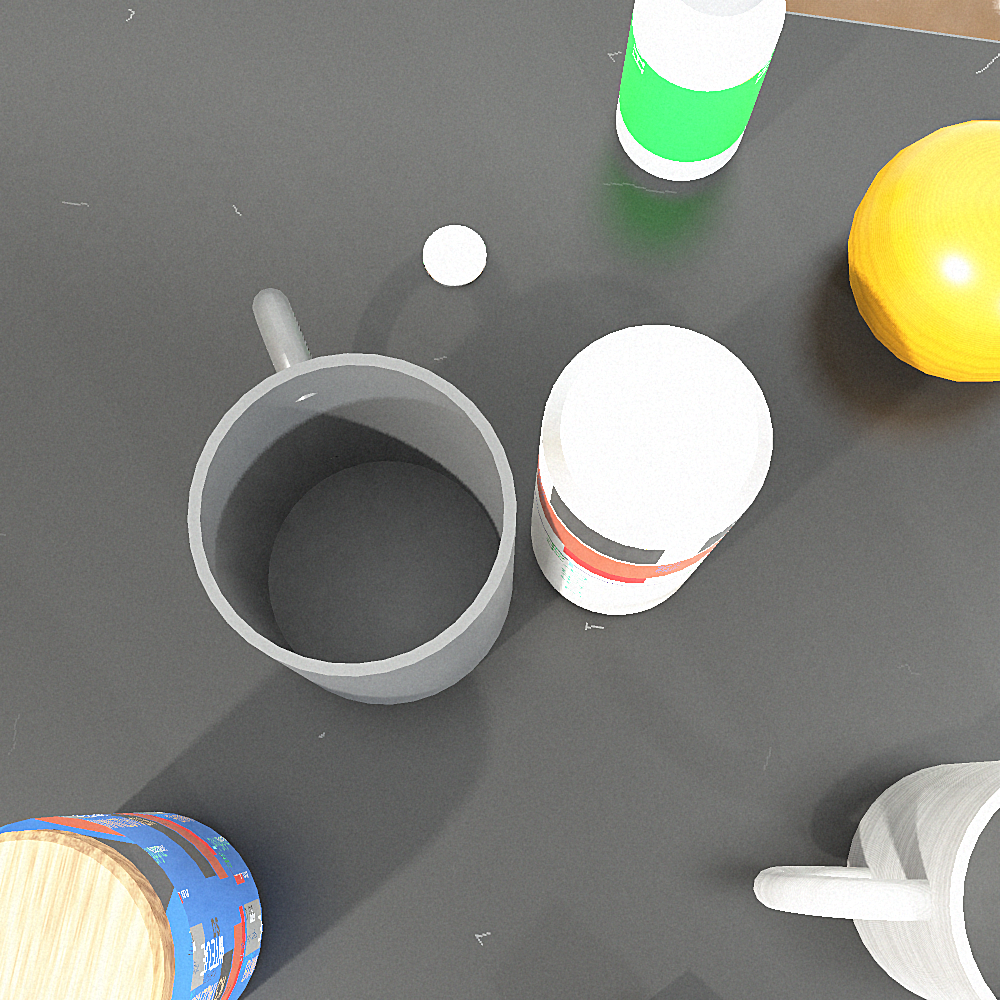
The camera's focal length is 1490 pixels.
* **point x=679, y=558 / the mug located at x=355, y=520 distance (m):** 0.142
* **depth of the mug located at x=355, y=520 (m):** 0.467
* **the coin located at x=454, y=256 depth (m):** 0.486
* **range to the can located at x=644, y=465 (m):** 0.337
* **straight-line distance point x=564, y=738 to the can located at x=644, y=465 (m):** 0.146
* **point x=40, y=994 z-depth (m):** 0.322
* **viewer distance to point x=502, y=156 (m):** 0.495
